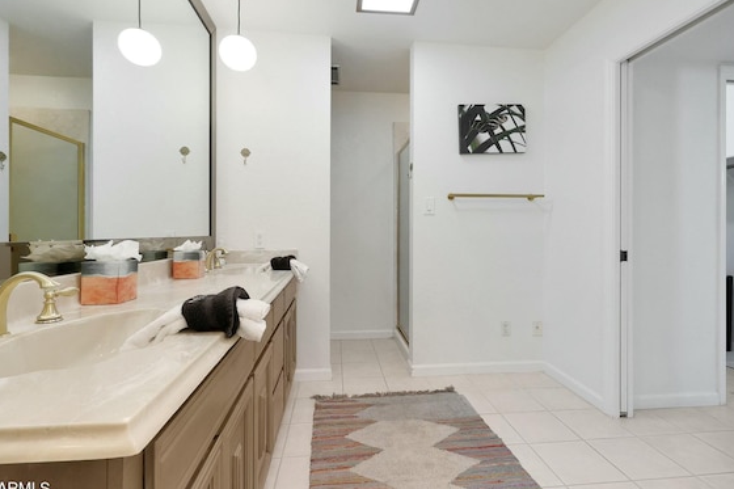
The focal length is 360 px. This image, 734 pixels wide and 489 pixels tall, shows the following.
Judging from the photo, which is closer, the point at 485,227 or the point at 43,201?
the point at 43,201

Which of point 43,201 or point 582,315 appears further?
point 582,315

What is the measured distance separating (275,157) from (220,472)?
199 centimetres

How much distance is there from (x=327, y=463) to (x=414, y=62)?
2504mm

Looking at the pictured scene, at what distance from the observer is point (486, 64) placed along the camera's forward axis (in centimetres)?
257

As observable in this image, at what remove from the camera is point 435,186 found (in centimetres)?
254

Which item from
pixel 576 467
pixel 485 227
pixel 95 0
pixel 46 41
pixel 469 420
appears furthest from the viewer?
pixel 485 227

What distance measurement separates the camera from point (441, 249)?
2.57 m

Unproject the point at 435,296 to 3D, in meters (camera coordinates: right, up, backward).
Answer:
(0.50, -0.38, -2.58)

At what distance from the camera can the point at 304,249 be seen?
2488mm

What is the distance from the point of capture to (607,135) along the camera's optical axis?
1.97 metres

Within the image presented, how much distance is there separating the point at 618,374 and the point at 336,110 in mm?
3021

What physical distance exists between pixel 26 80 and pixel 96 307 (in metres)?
0.64

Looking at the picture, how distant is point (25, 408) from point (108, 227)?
3.58ft

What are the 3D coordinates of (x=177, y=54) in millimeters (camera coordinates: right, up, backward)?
(-1003, 1011, -1880)

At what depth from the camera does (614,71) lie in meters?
1.95

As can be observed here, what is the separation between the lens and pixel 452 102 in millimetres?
2541

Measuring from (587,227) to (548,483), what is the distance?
142cm

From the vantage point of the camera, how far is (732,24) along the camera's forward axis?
5.93ft

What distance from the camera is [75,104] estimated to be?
1134 mm

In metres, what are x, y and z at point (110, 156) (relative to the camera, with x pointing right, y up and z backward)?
(-0.95, 0.33, -1.33)

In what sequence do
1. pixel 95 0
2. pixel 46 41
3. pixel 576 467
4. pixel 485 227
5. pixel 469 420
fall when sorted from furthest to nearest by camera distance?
pixel 485 227
pixel 469 420
pixel 576 467
pixel 95 0
pixel 46 41

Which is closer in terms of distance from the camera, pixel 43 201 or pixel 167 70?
pixel 43 201
